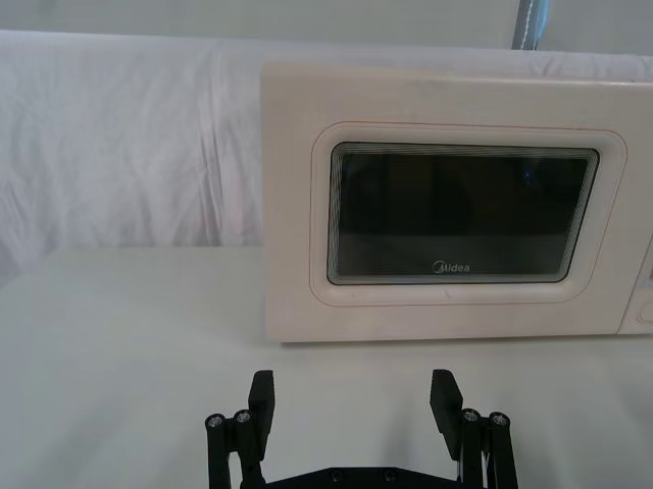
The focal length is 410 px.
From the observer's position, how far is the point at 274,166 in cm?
30.7

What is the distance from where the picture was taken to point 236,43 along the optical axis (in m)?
0.600

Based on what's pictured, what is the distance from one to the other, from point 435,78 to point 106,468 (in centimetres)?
35.7

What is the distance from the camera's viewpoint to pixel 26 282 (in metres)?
0.498

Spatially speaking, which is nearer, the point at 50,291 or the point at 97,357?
the point at 97,357

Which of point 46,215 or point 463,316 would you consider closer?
point 463,316

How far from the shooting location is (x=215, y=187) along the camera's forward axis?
0.659 metres

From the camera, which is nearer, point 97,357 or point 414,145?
point 414,145

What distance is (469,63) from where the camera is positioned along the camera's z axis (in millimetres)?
632

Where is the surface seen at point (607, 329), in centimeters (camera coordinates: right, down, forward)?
(28.1, 8.5, 40.5)

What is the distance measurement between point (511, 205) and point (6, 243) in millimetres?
756

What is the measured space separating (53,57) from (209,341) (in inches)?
19.21

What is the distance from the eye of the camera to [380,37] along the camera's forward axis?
2.776ft

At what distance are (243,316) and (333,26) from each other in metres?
0.665

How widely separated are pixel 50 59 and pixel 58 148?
0.411 feet

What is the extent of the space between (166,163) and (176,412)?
43.6cm

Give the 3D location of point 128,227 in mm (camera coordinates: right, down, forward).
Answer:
(-336, -30, 670)

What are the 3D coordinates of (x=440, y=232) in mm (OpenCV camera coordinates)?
(96, -11, 352)

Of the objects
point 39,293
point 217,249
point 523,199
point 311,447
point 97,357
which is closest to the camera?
point 311,447

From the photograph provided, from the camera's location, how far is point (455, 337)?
391 mm

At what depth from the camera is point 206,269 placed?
0.548 meters

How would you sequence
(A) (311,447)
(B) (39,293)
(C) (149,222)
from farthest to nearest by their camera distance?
(C) (149,222), (B) (39,293), (A) (311,447)

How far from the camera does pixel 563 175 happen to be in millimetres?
340
